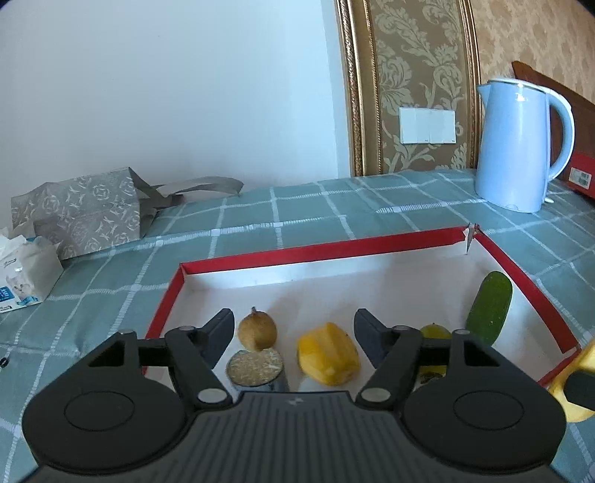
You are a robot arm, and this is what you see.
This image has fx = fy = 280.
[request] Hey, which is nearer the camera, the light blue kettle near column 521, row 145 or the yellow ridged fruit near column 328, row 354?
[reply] yellow ridged fruit
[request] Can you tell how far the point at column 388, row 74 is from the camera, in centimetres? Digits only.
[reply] 52.0
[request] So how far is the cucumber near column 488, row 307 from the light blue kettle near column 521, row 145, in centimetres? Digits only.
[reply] 36.0
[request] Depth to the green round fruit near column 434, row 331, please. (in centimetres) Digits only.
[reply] 16.1
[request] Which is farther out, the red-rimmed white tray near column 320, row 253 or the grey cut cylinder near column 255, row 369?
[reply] red-rimmed white tray
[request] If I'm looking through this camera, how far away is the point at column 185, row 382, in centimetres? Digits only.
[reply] 6.6
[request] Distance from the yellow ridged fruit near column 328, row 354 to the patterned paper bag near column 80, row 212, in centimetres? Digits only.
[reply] 43.0
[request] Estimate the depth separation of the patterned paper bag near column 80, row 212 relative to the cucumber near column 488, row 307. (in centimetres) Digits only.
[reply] 17.9
